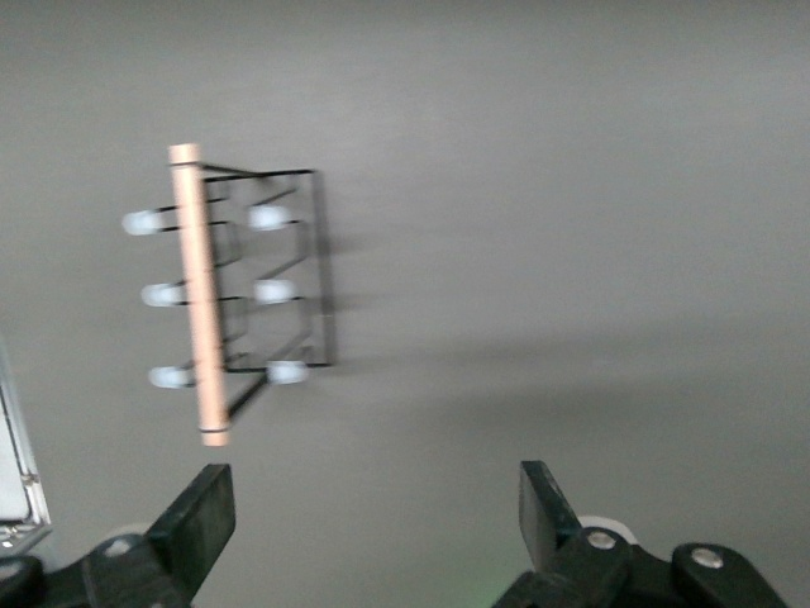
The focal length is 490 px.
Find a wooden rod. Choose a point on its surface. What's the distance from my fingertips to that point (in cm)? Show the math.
Where the fingertips would meet: at (378, 495), depth ≈ 16.4 cm
Wooden rod: at (184, 157), depth ≈ 38.0 cm
Forward = object depth - fingertip depth = 38.0 - 16.4 = 21.6 cm
Right of the fingertips ≈ -16.5 cm
Down from the fingertips ≈ -18.0 cm
Distance = √(forward² + right² + down²) = √(21.6² + (-16.5)² + (-18.0)²) = 32.6 cm
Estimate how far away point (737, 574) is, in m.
0.092
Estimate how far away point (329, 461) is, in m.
0.606
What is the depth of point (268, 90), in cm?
53.3
